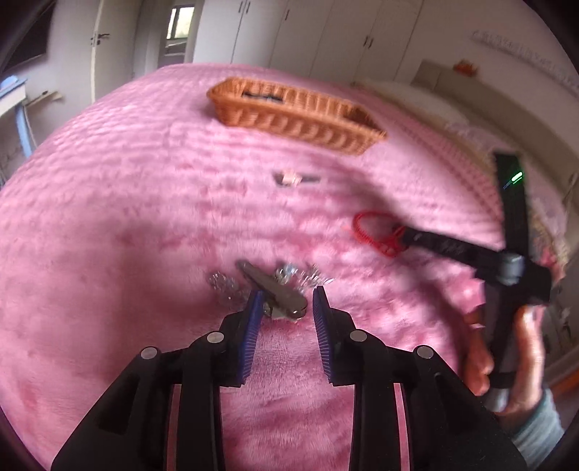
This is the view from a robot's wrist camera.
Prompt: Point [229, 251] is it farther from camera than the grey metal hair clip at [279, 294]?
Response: Yes.

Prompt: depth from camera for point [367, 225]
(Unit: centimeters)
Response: About 22.5 cm.

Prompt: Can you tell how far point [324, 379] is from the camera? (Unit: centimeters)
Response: About 11.3 cm.

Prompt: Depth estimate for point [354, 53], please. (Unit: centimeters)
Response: About 159.5 cm.

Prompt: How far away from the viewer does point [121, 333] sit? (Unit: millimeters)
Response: About 95 mm.

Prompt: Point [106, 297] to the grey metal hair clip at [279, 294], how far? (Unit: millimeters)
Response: About 117 mm.

